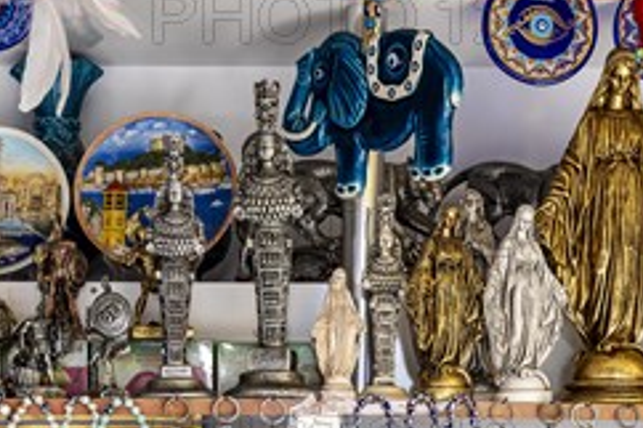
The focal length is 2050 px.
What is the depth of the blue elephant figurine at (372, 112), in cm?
288.5
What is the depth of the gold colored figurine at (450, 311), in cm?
294.9
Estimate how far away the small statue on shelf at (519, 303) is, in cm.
292.2
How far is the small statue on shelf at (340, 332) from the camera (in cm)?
290.8
